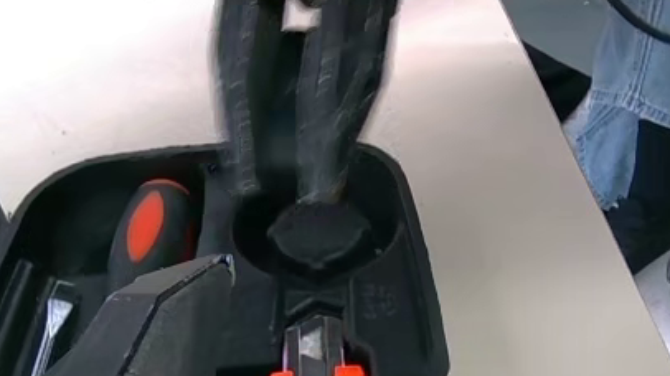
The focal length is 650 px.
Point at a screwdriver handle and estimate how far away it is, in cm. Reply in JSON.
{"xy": [154, 241], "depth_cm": 21.8}
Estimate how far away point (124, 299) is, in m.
0.077
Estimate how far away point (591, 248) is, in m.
0.240
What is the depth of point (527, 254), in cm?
24.0
